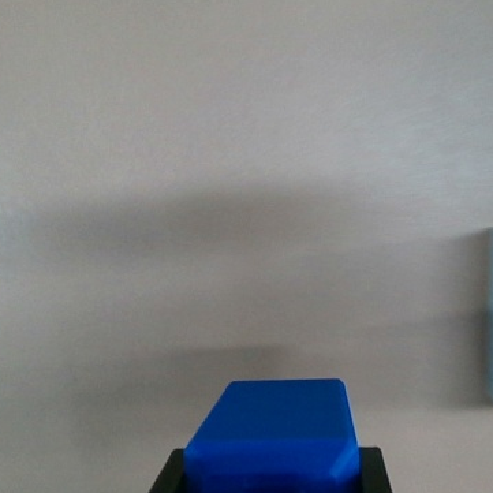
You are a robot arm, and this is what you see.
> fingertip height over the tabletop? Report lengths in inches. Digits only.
5.0
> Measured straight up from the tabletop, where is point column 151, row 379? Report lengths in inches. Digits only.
0.0
